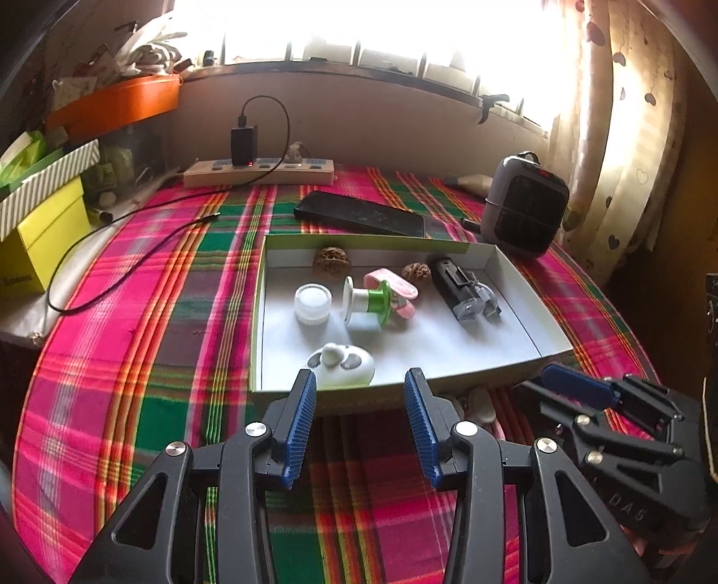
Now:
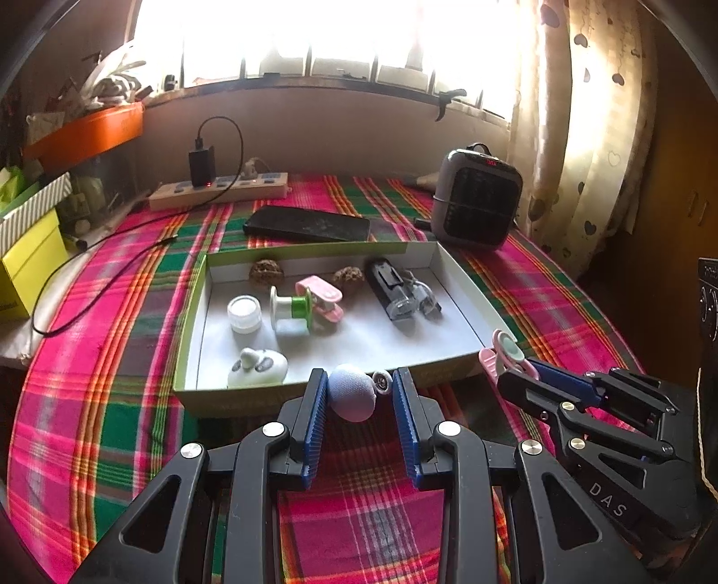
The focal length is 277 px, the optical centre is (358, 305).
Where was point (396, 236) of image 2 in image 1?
[448, 235]
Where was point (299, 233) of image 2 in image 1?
[356, 223]
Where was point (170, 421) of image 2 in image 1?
[228, 421]
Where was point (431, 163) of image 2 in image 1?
[471, 165]
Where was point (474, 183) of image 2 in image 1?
[527, 191]
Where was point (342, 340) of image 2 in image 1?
[415, 338]
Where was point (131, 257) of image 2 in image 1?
[167, 233]
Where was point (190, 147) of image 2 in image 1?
[232, 125]
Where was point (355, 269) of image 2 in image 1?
[424, 266]
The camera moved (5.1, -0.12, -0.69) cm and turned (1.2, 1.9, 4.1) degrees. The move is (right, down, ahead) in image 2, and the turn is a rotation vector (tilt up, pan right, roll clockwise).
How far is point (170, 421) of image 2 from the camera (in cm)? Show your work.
Same point in image 1: (228, 421)
Lens distortion: too large to triangulate
Depth by eye: about 14.4 cm
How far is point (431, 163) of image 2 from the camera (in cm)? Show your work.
Same point in image 1: (471, 165)
Lens distortion: too large to triangulate
Depth by eye: about 58.3 cm
